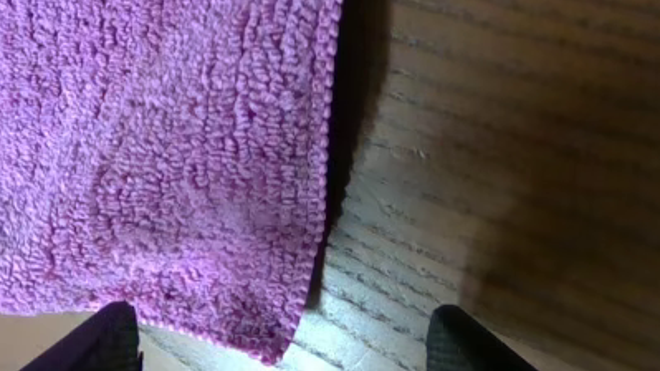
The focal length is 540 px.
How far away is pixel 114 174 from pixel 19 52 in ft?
0.133

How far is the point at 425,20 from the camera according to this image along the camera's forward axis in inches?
3.75

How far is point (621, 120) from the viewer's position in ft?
0.295

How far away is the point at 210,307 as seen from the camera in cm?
11.7

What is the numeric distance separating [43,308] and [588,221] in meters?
0.126

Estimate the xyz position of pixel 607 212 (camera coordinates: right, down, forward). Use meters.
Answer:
(0.046, 0.004, 0.094)

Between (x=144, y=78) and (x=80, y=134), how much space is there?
0.024m

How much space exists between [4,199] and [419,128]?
108 mm

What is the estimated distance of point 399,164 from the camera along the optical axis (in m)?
0.103

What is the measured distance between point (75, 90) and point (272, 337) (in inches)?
2.86

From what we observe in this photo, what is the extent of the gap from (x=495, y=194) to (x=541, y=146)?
0.011 metres

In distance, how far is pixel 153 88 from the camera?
113mm

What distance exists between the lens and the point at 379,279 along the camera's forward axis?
0.110 m

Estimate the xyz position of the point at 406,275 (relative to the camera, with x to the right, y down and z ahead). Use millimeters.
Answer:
(15, 17, 108)

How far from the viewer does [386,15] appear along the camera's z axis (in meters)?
0.097

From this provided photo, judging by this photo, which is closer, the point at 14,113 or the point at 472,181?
the point at 472,181

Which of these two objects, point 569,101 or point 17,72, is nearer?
point 569,101

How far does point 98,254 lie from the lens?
0.400 feet

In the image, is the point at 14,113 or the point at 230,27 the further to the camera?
the point at 14,113

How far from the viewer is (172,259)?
118mm

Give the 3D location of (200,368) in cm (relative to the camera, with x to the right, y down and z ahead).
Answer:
(-3.2, 4.4, 13.1)
